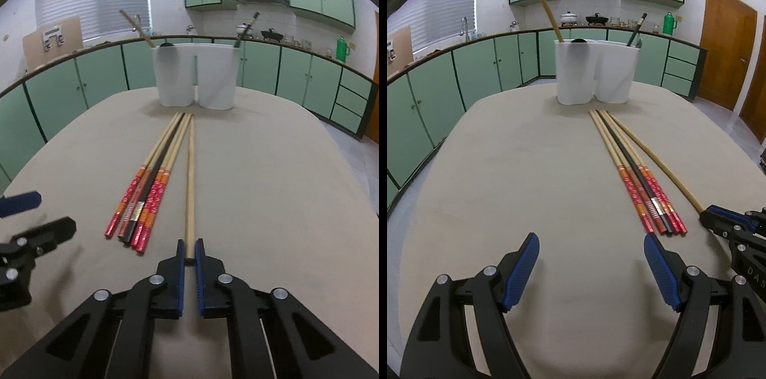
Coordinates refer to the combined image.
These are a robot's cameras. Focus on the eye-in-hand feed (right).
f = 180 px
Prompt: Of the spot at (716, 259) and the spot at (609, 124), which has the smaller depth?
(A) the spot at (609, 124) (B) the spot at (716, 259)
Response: (B) the spot at (716, 259)

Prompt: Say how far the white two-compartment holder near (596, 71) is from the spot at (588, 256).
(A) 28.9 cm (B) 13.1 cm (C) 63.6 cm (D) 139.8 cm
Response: (A) 28.9 cm

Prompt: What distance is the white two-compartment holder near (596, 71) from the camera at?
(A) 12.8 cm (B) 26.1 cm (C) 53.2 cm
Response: (B) 26.1 cm

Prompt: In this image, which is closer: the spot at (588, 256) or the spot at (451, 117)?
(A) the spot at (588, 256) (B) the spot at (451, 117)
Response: (A) the spot at (588, 256)

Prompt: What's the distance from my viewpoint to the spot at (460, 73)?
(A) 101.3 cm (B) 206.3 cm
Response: (A) 101.3 cm

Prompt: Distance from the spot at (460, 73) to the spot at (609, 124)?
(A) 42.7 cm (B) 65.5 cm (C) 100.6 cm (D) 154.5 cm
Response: (D) 154.5 cm

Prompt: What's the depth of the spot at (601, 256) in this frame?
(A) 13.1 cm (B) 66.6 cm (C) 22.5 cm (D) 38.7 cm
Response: (A) 13.1 cm

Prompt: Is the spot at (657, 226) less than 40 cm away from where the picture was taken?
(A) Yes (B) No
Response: (A) Yes

